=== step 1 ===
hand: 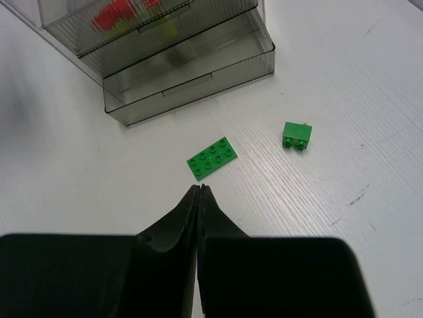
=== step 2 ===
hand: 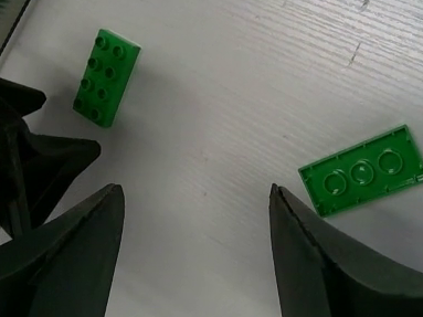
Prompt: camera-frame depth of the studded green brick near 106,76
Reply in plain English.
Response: 303 millimeters, roughly.

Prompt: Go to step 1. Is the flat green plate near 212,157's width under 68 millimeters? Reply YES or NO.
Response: YES

